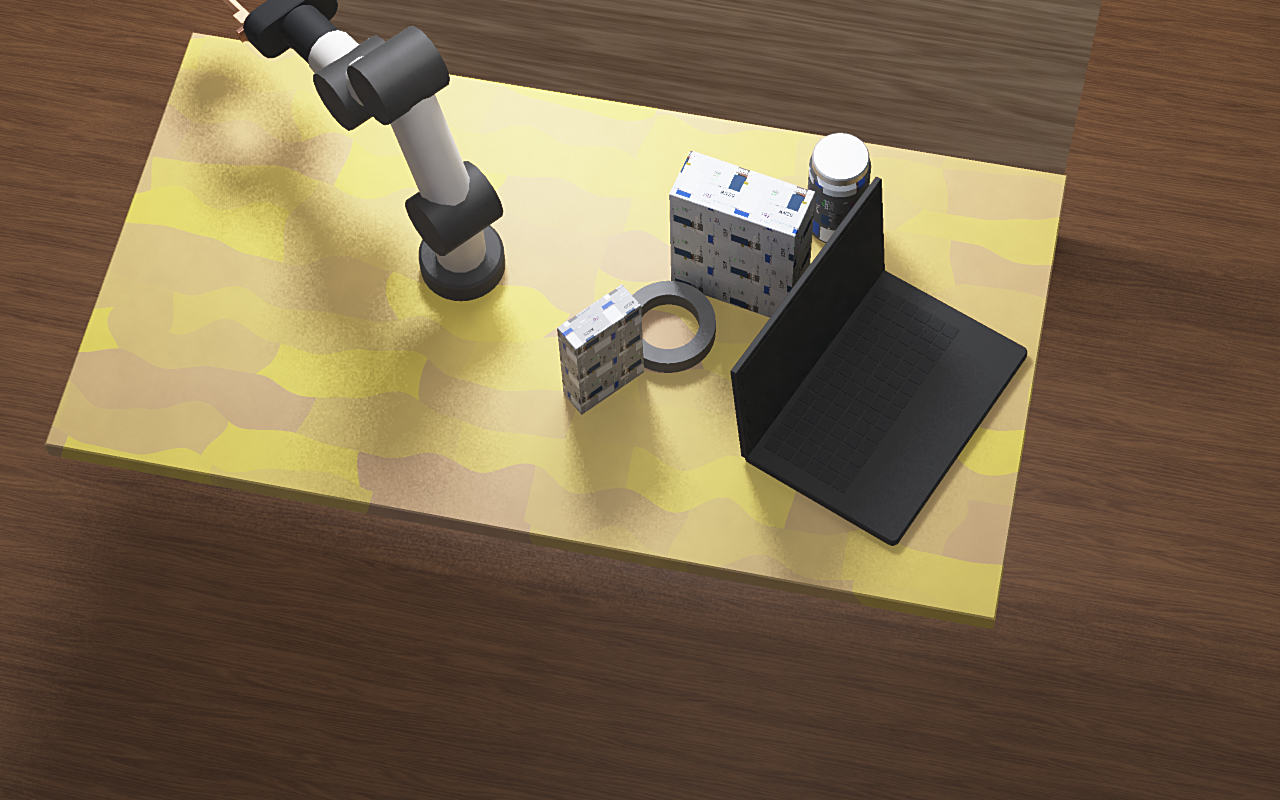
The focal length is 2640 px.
Is the box at [738, 233] at less than 600 cm from the camera? yes
From this vantage point, how far off is the jar at [837, 180]? 313 cm
What's the distance between the jar at [837, 180] and the box at [738, 233]? 15 cm
Give the depth of pixel [906, 388] relative to the camera. 314 cm
